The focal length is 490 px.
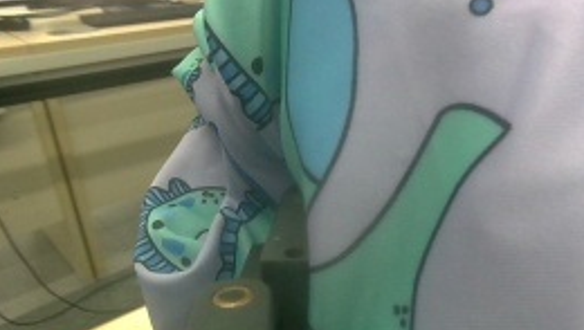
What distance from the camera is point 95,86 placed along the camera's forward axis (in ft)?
3.314

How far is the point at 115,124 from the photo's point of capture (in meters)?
1.454

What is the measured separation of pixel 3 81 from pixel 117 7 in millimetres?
790

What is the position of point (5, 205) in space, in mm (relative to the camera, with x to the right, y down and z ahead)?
(-724, 105, 1320)

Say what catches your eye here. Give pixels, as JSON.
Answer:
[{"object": "cloth", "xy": [499, 167]}]

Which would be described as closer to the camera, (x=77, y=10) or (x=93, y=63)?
(x=93, y=63)

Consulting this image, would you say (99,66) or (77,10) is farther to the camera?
(77,10)

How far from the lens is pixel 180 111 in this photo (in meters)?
1.553

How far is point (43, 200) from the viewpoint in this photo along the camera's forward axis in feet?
4.532

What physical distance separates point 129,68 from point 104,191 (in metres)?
0.568

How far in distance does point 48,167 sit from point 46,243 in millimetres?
217

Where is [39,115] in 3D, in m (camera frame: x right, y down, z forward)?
(-0.641, -0.125, 1.329)

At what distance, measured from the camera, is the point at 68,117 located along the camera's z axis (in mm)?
1378

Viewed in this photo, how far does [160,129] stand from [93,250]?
415 millimetres

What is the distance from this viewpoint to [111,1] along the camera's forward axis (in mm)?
1687

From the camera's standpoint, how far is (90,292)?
146.7cm

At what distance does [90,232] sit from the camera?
58.88 inches

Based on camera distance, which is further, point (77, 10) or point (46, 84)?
point (77, 10)
